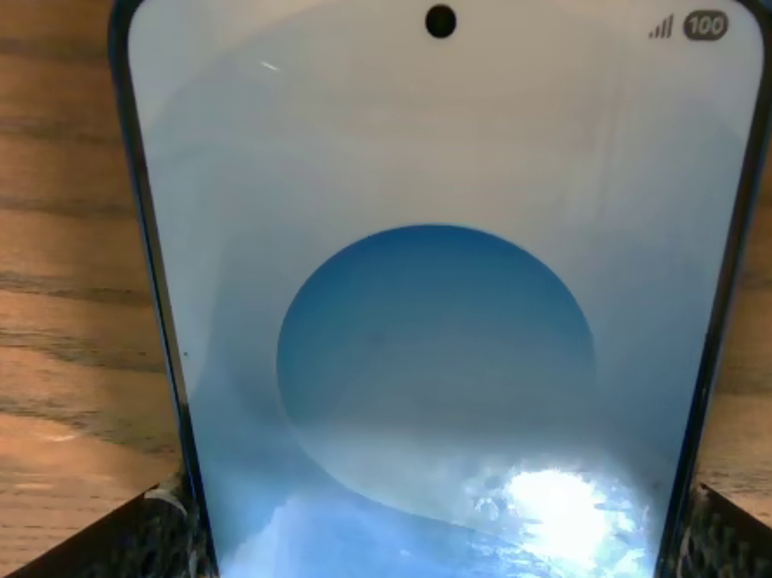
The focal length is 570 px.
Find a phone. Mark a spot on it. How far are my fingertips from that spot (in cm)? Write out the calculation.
Where the fingertips would meet: at (436, 512), depth ≈ 9.5 cm
Phone: at (446, 174), depth ≈ 6.7 cm
Ahead = object depth − fingertip depth = 6.7 − 9.5 = -2.8 cm
Right of the fingertips ≈ 0.2 cm
Down from the fingertips ≈ -5.0 cm
Total distance = √(ahead² + right² + down²) = √((-2.8)² + 0.2² + (-5.0)²) = 5.7 cm
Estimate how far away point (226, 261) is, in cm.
7.1
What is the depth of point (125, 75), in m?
0.063
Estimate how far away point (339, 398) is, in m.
0.079
